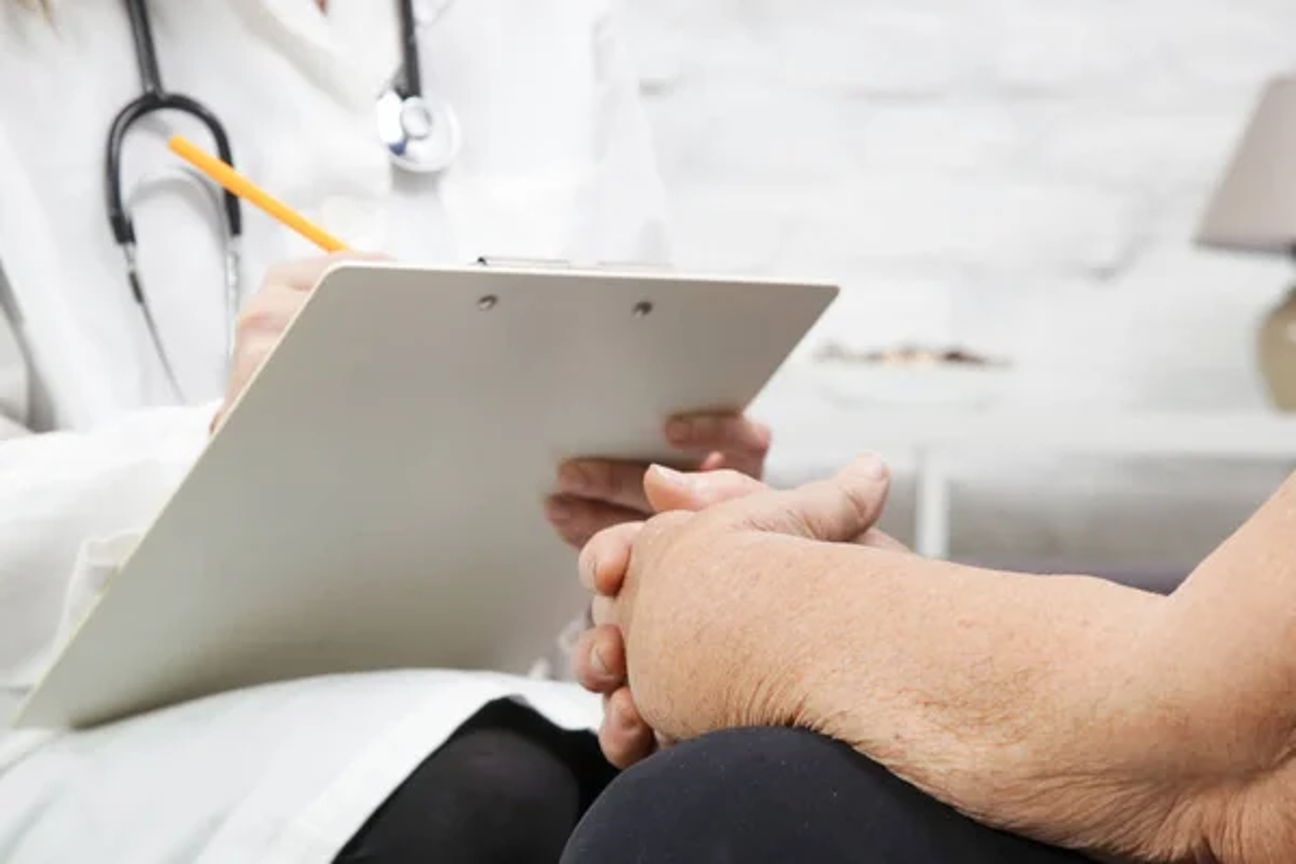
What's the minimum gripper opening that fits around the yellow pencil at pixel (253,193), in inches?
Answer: 0.3 in.
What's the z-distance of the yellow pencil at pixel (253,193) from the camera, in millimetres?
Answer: 893 mm.
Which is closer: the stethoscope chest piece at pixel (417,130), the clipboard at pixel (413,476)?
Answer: The clipboard.
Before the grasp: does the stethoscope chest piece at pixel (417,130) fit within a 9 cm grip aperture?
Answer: Yep.
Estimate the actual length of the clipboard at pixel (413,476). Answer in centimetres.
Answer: 35.1 cm.
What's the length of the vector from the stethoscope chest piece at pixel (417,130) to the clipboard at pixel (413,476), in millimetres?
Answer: 323 mm.
